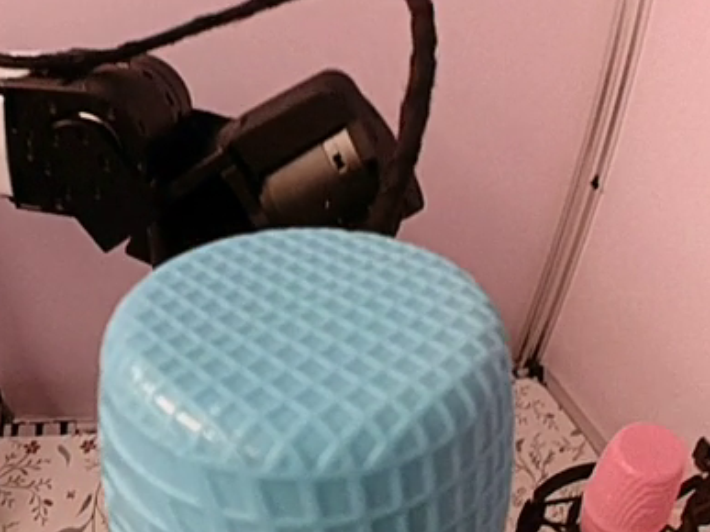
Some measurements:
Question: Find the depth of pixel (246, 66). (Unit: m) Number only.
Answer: 0.563

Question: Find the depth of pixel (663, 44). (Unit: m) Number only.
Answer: 0.635

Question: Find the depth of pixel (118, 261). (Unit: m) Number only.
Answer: 0.630

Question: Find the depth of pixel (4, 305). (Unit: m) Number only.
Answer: 0.610

